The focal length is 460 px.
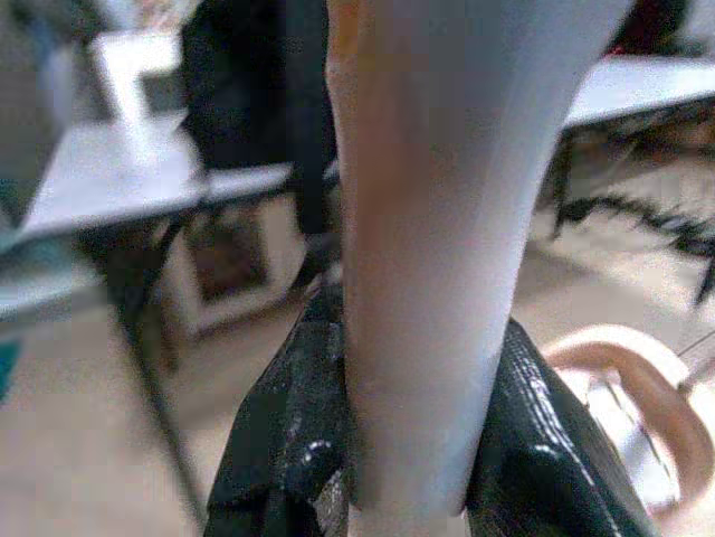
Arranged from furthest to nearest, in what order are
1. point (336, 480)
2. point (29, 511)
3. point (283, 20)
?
point (29, 511) > point (283, 20) > point (336, 480)

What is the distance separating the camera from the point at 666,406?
573 mm

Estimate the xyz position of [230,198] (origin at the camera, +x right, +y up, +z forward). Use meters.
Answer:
(-0.142, 0.078, 0.498)

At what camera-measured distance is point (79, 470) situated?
0.874 m

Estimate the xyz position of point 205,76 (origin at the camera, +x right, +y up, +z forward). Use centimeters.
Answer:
(-16.9, 21.0, 49.2)

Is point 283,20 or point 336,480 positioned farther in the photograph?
point 283,20

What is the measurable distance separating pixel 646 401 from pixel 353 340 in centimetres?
67.3

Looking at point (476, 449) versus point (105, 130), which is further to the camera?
point (105, 130)

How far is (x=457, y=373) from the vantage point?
5.9cm

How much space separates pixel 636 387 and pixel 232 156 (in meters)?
0.598

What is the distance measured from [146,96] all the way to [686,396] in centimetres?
105.4

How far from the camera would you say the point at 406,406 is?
0.061 metres

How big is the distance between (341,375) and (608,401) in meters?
0.672

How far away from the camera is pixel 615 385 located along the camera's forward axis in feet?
2.062

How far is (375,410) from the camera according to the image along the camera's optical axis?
63mm

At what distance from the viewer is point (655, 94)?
82.5 centimetres

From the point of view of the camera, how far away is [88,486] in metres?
0.846

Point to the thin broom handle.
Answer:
[430, 224]
